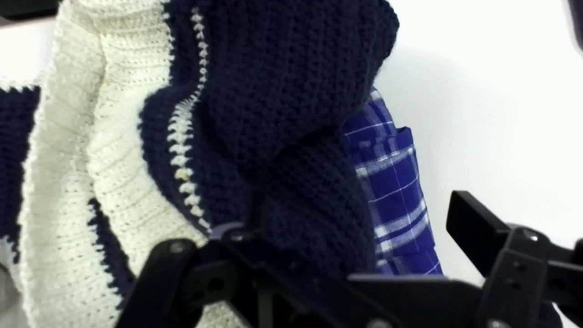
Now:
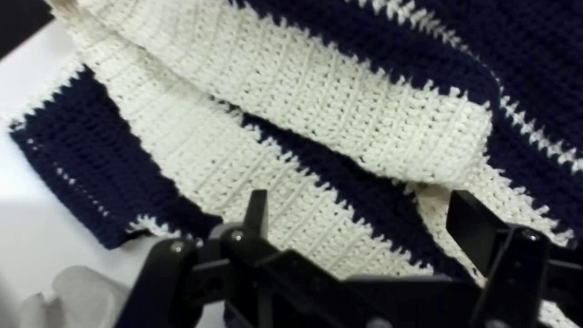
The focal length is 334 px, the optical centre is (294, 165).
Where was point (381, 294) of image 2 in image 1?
on the gripper
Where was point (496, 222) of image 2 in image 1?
on the gripper
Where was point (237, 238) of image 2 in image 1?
on the gripper
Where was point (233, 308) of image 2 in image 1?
on the gripper
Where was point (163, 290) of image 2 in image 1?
on the gripper
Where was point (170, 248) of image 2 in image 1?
on the gripper
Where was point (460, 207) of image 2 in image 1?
on the gripper
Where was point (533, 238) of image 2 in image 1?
on the gripper
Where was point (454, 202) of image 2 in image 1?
on the gripper
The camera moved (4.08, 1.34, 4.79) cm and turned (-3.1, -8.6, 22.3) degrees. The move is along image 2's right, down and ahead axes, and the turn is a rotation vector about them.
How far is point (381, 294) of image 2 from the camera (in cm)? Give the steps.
In image 1: it moves with the camera, so can't triangulate
Depth by eye ≈ 8.9 cm
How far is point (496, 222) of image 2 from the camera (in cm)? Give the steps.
In image 1: it moves with the camera, so can't triangulate
Depth by eye ≈ 12.8 cm
